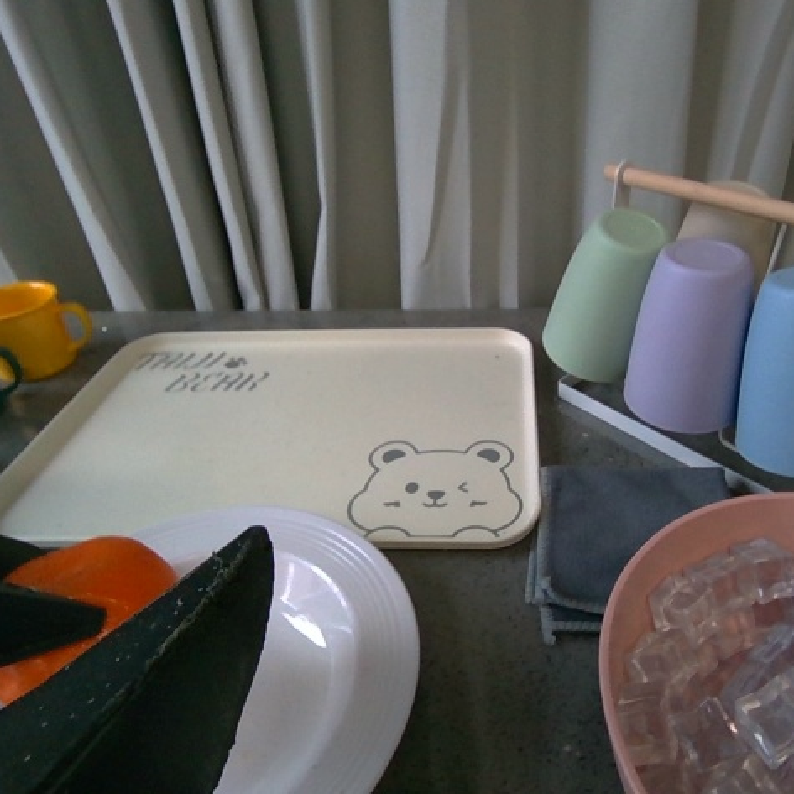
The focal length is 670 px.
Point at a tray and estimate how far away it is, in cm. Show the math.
Location: (397, 433)
Edge pixels: (36, 437), (536, 437)
Size in pixels = 536 - 36 = 500 px
Actual size: about 38.3 cm
Depth = focal length * actual size / size in pixels = 670 * 38.3 / 500 = 51.3 cm
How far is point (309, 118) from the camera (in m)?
0.60
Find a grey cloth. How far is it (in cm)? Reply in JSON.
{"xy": [601, 512], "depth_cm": 42.1}
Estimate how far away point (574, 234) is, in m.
0.67
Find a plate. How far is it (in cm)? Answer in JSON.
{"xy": [329, 705], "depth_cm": 32.0}
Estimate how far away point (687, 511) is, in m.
0.42
